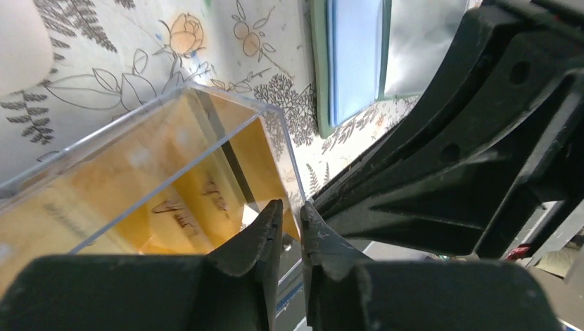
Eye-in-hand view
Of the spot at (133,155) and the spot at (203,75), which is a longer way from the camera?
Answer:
the spot at (203,75)
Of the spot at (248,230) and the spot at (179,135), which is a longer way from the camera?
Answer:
the spot at (179,135)
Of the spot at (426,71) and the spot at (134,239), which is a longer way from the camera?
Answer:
the spot at (426,71)
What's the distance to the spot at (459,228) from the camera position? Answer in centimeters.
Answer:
14.8 cm
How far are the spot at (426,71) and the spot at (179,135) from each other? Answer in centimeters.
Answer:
22.3 cm
